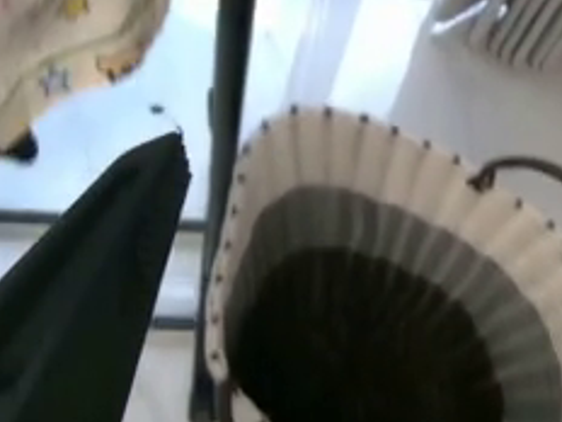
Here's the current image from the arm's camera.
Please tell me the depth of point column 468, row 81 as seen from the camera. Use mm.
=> About 1317 millimetres.
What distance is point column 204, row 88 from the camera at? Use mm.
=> 1265 millimetres.
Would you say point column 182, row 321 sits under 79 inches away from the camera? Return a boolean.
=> true
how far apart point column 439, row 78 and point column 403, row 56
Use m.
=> Estimated: 0.073 metres.
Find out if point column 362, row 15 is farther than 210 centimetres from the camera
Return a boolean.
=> false
